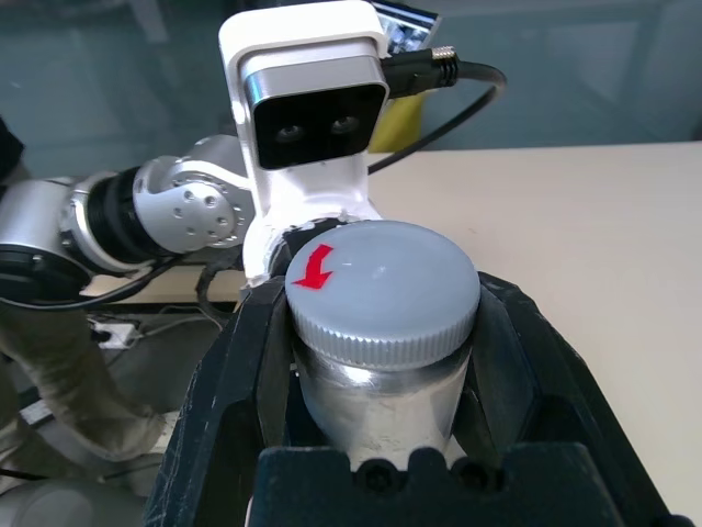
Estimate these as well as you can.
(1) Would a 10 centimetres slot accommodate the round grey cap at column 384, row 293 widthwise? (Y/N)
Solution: Y.
